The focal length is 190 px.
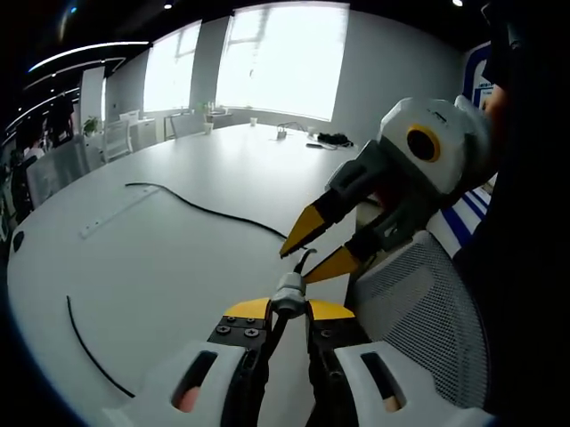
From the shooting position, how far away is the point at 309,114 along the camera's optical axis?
232.1cm

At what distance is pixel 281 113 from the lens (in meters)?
2.386

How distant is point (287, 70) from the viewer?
2.069 m

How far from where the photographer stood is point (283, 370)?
0.583 ft

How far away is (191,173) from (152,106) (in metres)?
4.409

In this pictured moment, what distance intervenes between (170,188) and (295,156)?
2.093 feet

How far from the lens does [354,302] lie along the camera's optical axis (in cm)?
30.0

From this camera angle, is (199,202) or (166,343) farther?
(199,202)

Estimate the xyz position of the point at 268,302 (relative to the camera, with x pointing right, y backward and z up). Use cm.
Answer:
(-1.2, -10.2, -5.1)

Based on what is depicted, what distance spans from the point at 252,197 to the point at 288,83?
2.445 m

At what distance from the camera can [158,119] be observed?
2.732m

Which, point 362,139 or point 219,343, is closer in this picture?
point 219,343

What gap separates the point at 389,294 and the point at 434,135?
9.28 inches

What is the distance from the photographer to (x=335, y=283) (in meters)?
0.313

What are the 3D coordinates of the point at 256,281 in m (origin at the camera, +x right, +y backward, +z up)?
(-0.052, -0.296, -0.109)

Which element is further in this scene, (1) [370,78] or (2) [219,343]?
(1) [370,78]

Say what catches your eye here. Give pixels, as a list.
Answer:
- white cable gland (289,292)

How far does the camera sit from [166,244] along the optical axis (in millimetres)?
321
